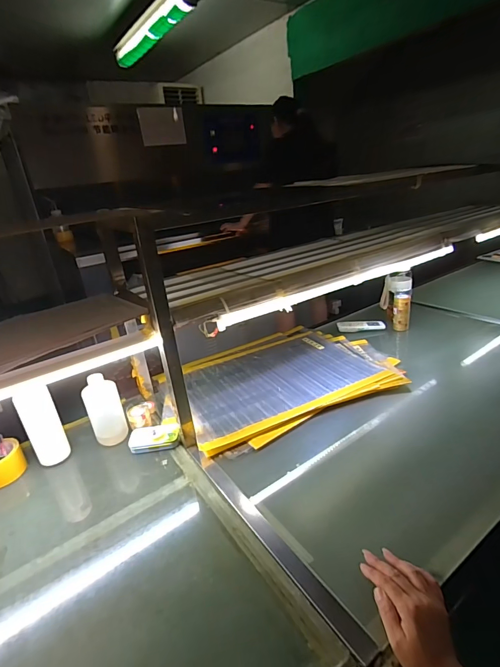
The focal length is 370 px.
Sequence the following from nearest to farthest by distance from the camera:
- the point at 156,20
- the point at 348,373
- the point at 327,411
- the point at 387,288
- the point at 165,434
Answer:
1. the point at 165,434
2. the point at 327,411
3. the point at 348,373
4. the point at 387,288
5. the point at 156,20

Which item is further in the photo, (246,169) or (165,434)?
(246,169)

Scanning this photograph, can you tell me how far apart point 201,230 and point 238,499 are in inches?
72.66

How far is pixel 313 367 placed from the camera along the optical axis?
3.567ft

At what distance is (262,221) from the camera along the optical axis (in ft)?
7.306

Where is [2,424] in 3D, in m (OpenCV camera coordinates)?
(-0.540, 0.198, 0.803)

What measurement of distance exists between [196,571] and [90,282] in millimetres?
1442

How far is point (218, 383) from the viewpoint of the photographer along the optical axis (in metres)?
1.057

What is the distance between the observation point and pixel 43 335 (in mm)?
804

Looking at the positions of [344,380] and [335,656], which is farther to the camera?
[344,380]

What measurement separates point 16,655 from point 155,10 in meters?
2.862

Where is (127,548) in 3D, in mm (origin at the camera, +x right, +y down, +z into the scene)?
(-284, 498, 853)

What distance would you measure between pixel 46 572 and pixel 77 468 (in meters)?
0.278

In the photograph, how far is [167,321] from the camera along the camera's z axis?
0.713 meters

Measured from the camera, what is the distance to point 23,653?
0.487 metres

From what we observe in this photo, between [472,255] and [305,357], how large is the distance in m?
1.379

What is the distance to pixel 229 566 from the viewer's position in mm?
577

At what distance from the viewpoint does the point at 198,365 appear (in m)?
1.165

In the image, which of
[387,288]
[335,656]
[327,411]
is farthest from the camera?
[387,288]

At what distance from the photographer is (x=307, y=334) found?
1300 mm

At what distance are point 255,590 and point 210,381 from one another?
1.953ft

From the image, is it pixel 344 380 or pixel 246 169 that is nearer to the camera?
pixel 344 380

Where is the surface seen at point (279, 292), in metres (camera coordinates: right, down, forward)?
(0.068, -0.094, 0.848)
